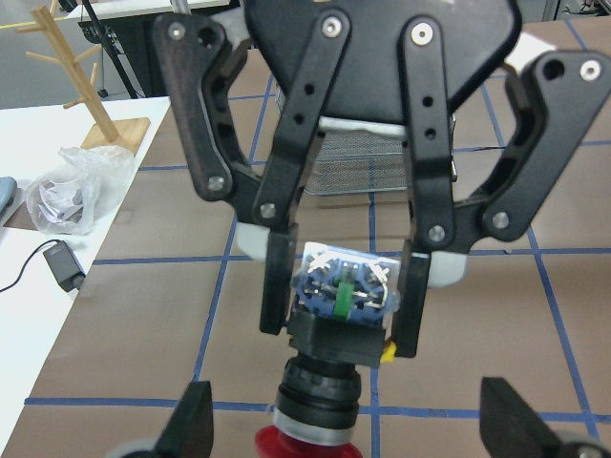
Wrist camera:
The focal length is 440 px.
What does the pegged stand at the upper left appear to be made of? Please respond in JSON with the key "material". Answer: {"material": "wood"}
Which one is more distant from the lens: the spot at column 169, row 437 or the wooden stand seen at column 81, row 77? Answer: wooden stand seen at column 81, row 77
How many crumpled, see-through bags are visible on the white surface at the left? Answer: One bag
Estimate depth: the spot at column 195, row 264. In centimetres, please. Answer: 72.5
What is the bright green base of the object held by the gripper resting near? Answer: The base of the held object is red, not bright green.
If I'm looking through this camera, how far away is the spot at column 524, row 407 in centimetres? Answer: 12.3
